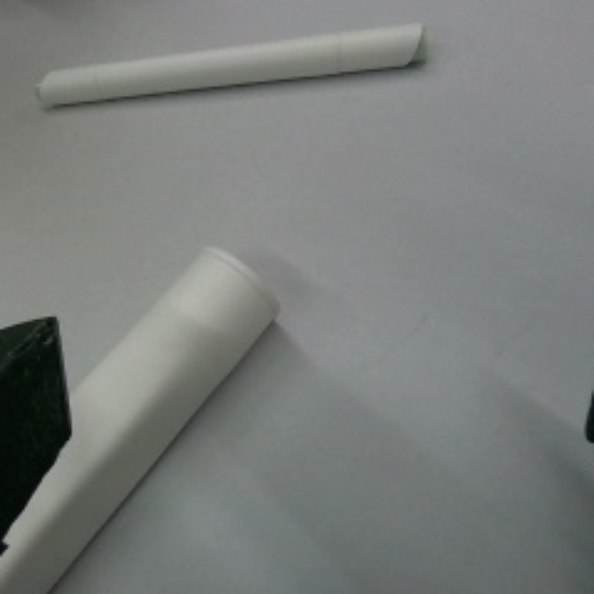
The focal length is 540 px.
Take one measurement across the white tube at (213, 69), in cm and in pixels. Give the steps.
Real size ≈ 14.1 cm
Opposite edges: (37, 91), (423, 43)
Size in pixels = √((423 − 37)² + (91 − 43)²) = 389 px
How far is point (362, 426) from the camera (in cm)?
12.0
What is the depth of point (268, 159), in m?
0.171
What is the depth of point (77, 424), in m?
0.113
